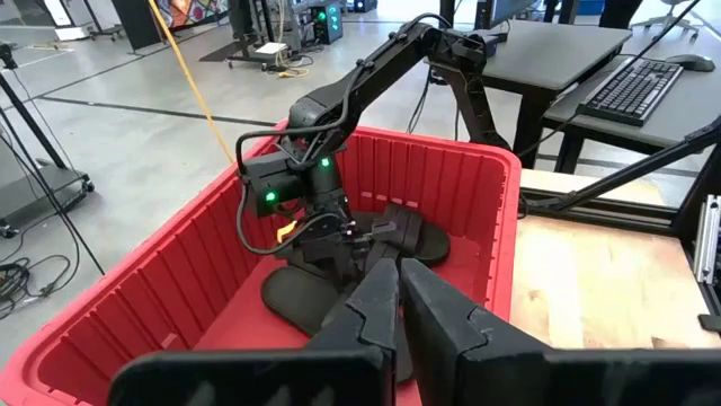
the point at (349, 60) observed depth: 4.41 m
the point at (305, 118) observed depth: 0.45 m
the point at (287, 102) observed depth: 3.53 m
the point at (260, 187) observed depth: 0.44 m
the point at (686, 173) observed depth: 2.29 m
